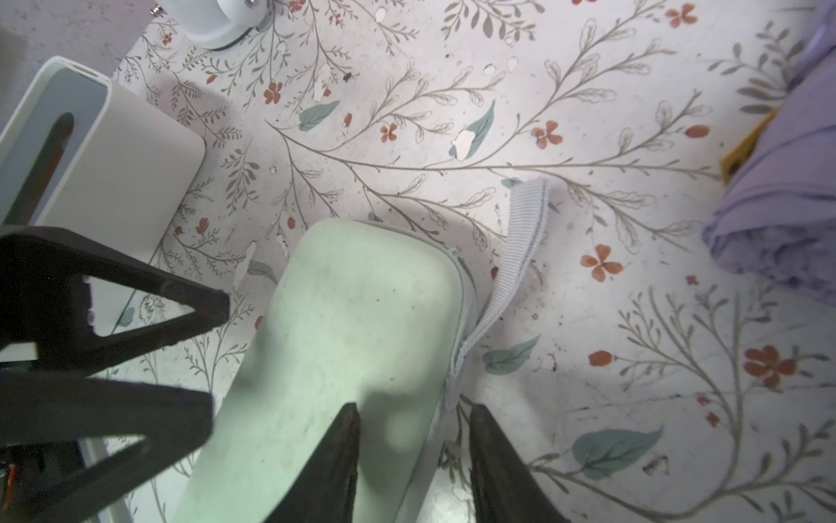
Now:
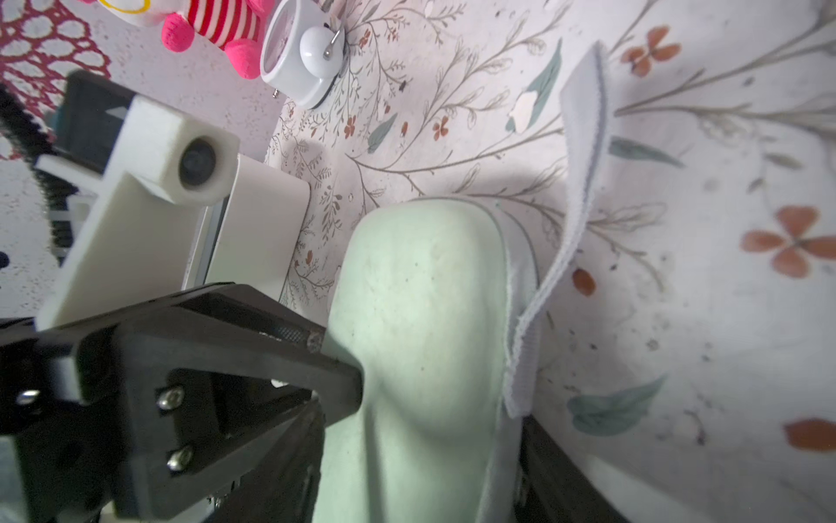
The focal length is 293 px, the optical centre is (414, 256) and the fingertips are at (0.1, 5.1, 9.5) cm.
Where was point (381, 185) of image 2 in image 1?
[317, 167]
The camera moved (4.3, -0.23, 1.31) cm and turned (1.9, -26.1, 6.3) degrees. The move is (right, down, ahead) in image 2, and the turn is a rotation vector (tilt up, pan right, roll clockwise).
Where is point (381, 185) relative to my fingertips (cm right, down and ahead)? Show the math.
In image 1: (317, 167)
Lens distortion: small
With the camera's turn undone = (317, 167) rotated by (-1.9, 26.1, -6.3) degrees = (446, 185)
Parallax in x = 446 - 381 = 65 px
Pixels from centre = 446 - 414 = 32 px
Depth = (focal length * move right - pixels from centre * move ahead) / parallax = (293 * 4.3 - 32 * 1.31) / 65 = (1259.9 - 41.92) / 65 = 1217.98 / 65 = 18.7 cm
Right of the camera ≈ -2.1 cm
Down from the camera ≈ -4.2 cm
Offset = (right, down, depth) - fingertips = (-2.1, -4.2, 18.7) - (0.1, 5.1, 9.5) = (-2.2, -9.3, 9.2) cm
Between the fingers? no
